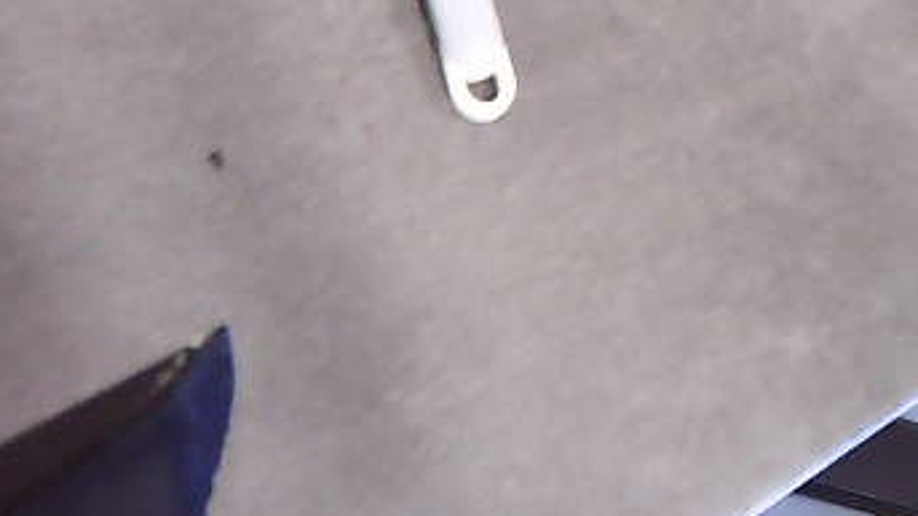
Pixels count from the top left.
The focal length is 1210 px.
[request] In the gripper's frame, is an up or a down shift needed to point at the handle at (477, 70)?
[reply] down
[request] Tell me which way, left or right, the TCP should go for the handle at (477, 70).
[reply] left
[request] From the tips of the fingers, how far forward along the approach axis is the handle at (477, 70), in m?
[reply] 0.224
